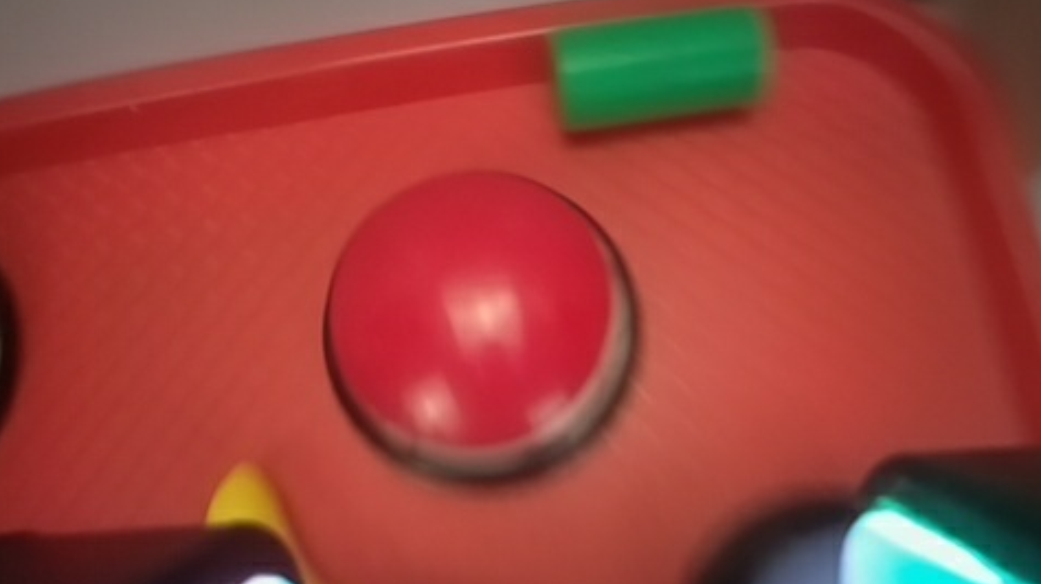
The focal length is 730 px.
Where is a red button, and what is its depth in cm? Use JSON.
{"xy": [477, 317], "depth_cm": 17.4}
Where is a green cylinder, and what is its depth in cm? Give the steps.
Pixel: (657, 69)
Endpoints: (557, 83), (770, 54)
Apparent size = sqrt((770 - 557)^2 + (83 - 54)^2) = 215 px
Physical size ≈ 6.1 cm
Depth = focal length * physical size / apparent size = 730 * 6.1 / 215 = 20.7 cm
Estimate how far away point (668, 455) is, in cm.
20.4
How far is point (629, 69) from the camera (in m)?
0.20
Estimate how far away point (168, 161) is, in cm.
21.7
